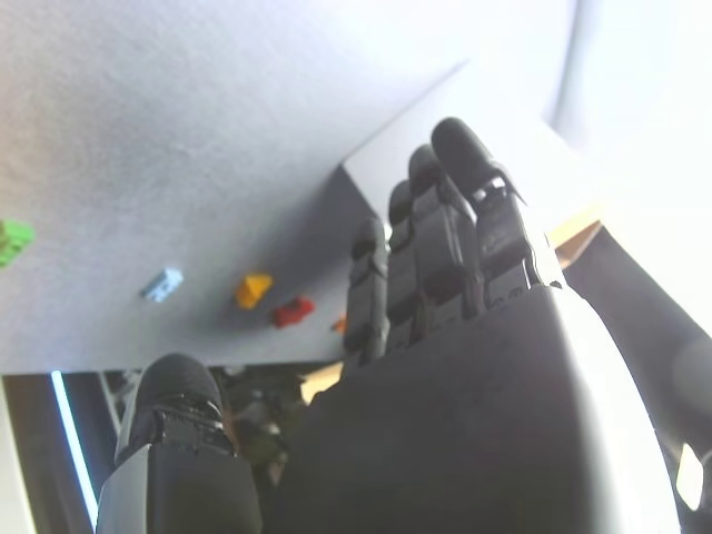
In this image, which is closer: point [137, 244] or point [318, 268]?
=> point [137, 244]
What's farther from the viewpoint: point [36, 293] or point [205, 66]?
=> point [36, 293]
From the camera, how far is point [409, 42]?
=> 10.3 inches
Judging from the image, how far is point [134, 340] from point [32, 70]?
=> 11.4 inches
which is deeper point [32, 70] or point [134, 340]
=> point [134, 340]
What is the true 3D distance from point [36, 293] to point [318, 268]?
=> 10.5 inches
